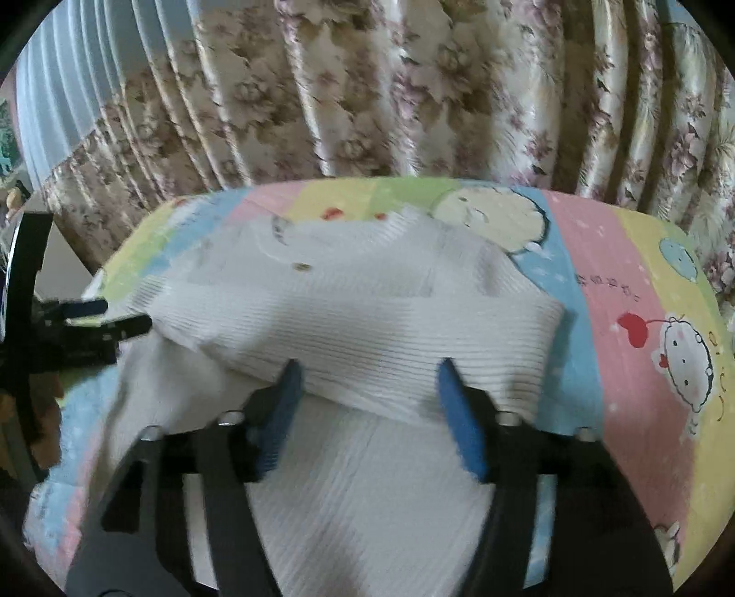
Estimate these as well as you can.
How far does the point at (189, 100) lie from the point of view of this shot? I'd estimate 493 mm.
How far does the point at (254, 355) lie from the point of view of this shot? I'd estimate 210 mm.
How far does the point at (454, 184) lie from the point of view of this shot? I'd estimate 343 mm.
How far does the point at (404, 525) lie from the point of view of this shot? I'd estimate 116 mm.
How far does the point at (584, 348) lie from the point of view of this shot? I'd estimate 171 mm.
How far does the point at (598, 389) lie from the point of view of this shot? I'd estimate 146 mm.
